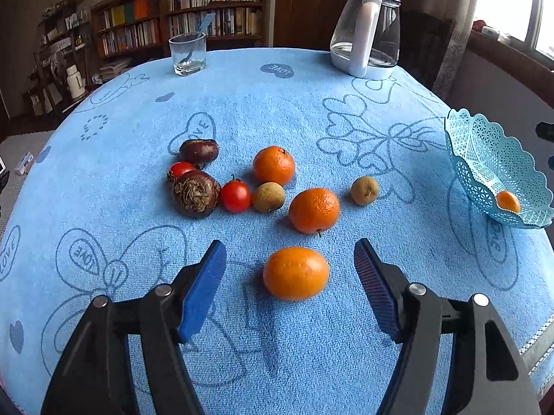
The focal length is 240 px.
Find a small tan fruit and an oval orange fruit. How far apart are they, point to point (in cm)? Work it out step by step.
Small tan fruit: at (365, 189), depth ≈ 20.2 cm
Oval orange fruit: at (295, 273), depth ≈ 11.9 cm
Difference in the image plane ≈ 7.7 cm
Depth difference = 20.2 − 11.9 = 8.3 cm
Total distance = √(difference in the image plane² + depth difference²) = √(7.7² + 8.3²) = 11.3 cm
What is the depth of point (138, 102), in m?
0.311
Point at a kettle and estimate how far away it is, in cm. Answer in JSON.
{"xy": [365, 41], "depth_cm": 33.5}
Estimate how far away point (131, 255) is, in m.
0.156
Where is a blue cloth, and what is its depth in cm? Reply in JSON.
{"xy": [94, 225], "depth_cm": 16.5}
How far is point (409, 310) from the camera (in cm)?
6.4
